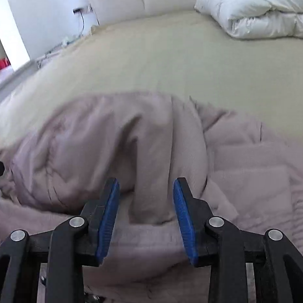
Q: distance between the beige bed at pixel (217,70) and the folded white duvet at pixel (288,8), in cm? approx. 43.0 cm
Estimate the distance between the camera and the point at (68,60). Use cm. approx. 79.7 cm
At what distance from the camera does the pale mauve padded jacket at pixel (103,135) appear, in cm? approx. 14.6 cm
Give me the depth of the point at (226,113). Use cm. approx. 25.7 cm
